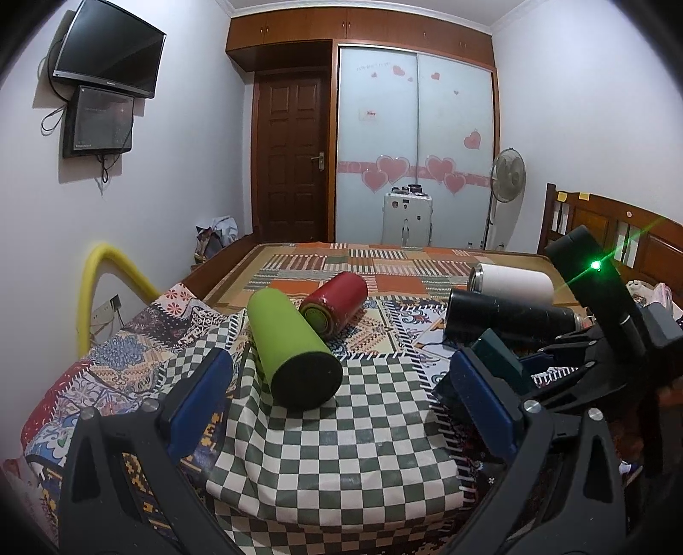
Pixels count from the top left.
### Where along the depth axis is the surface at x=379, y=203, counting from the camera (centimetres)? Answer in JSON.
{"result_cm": 201}

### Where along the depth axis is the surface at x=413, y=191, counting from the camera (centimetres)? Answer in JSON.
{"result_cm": 179}

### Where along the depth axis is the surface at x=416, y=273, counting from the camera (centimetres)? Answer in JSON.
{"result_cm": 100}

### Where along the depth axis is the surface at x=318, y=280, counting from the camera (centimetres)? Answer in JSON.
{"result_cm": 93}

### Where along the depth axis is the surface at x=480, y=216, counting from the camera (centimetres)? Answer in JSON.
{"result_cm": 201}

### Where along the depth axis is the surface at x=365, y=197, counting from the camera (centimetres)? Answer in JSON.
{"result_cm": 199}

